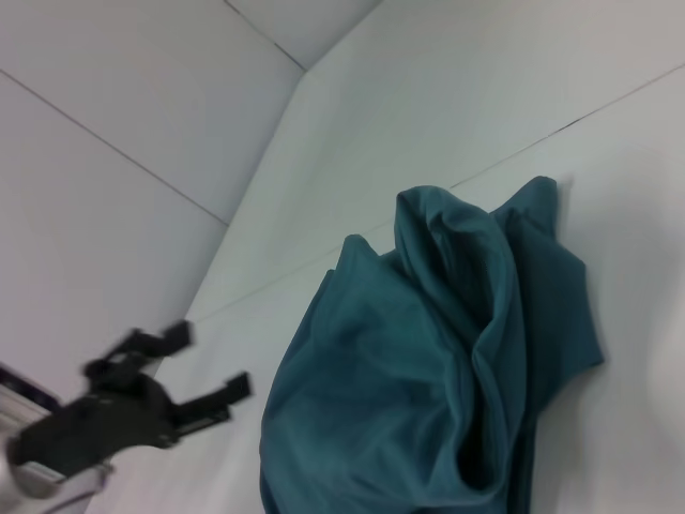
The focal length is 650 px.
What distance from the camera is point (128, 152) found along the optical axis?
104.6cm

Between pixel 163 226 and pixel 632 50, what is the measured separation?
78.4 cm

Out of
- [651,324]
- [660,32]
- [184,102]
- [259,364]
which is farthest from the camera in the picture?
[184,102]

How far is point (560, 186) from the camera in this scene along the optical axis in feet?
1.415

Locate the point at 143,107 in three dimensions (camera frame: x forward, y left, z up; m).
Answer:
(1.075, 0.337, 0.251)

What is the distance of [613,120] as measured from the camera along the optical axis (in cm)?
42.6

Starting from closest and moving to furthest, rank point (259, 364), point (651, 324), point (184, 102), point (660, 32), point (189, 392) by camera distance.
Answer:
point (651, 324)
point (660, 32)
point (259, 364)
point (189, 392)
point (184, 102)

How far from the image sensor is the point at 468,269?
37.9 cm

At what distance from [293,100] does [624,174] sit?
91.6cm

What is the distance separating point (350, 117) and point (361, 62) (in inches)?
6.05

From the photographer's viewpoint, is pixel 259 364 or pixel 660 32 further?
pixel 259 364

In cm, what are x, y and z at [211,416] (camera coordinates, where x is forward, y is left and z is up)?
(51.3, 10.8, -12.3)

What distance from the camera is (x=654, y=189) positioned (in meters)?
0.362

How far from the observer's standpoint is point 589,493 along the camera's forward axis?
29.1cm

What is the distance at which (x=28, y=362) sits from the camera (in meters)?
0.897

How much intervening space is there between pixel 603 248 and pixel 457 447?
0.471ft

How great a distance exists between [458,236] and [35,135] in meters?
0.811

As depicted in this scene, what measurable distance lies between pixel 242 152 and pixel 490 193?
0.748 metres

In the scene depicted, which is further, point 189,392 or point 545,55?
point 189,392

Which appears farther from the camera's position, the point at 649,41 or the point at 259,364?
the point at 259,364

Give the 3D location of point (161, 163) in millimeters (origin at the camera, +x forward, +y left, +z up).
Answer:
(1073, 309, 159)

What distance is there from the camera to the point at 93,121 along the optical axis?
102.3 centimetres

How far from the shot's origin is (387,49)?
3.067ft
